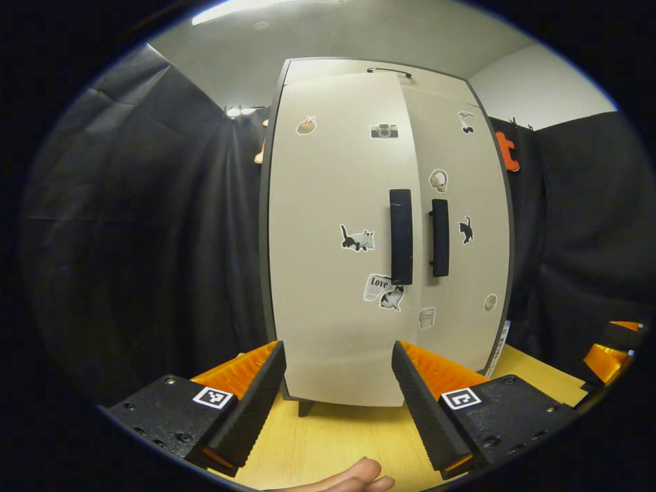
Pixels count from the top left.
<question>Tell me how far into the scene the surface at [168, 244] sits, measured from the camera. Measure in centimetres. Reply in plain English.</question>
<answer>Along the camera's viewing axis, the surface at [168, 244] is 47.0 cm out.</answer>
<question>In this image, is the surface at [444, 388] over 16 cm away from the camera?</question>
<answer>No.</answer>
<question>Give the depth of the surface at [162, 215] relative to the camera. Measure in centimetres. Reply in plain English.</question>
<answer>The surface at [162, 215] sits 44.5 cm from the camera.</answer>
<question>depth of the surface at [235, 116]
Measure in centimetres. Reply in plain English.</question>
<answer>The z-distance from the camera to the surface at [235, 116] is 68.6 cm.</answer>
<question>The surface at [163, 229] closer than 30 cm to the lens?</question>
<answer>No.</answer>
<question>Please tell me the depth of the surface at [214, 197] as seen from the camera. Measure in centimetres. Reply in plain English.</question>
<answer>The surface at [214, 197] has a depth from the camera of 63.0 cm.</answer>
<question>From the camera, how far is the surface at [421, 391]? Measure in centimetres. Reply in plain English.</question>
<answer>From where the picture was taken, the surface at [421, 391] is about 7.0 cm away.</answer>
